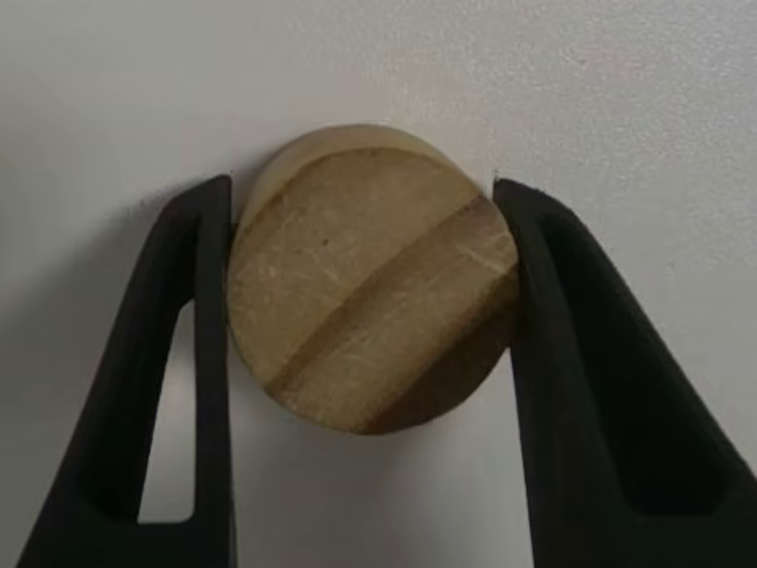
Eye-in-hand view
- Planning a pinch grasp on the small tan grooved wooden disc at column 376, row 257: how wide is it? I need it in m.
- 0.03 meters
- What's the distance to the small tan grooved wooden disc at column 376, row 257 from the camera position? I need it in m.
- 0.11 meters
